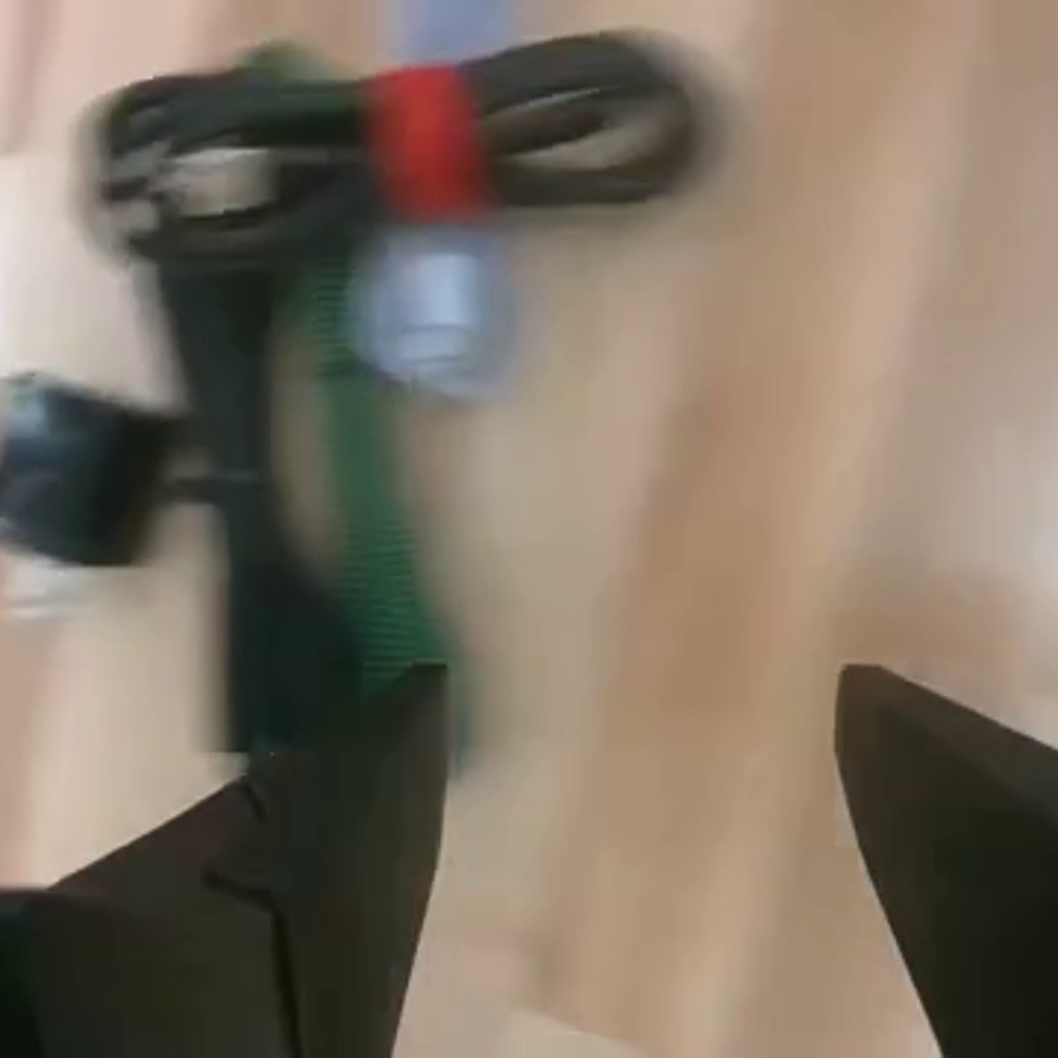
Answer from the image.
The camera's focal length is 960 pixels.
Please tell me how long the red strap at pixel (x=424, y=133) is.
Answer: 2.8 cm.
Quick check: width of the red strap at pixel (x=424, y=133)?
Answer: 2.0 cm.
In this picture, how far from the camera is the red strap at pixel (x=424, y=133)?
Answer: 18.4 cm.
